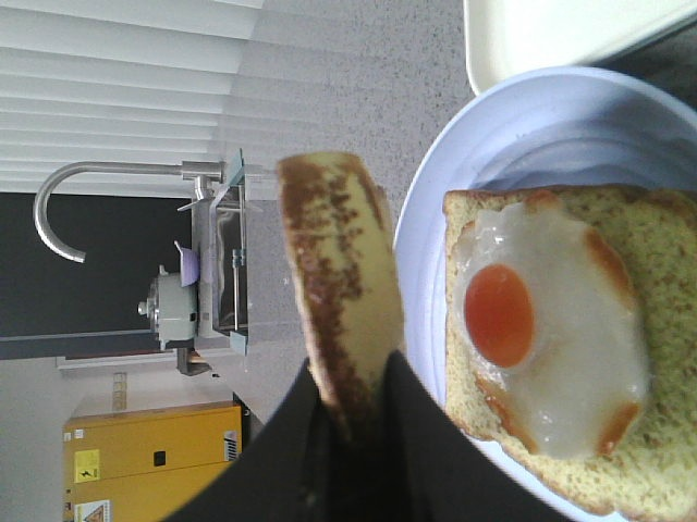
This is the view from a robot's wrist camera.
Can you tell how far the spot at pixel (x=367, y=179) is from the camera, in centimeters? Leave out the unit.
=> 10.1
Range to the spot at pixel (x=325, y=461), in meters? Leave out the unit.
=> 0.076
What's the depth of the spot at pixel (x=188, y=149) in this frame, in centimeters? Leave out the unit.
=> 150.3
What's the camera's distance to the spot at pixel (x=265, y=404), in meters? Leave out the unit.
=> 0.803
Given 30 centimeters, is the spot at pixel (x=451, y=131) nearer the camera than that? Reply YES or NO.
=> YES
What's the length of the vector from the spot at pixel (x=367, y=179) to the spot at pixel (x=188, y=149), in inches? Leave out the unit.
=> 58.8
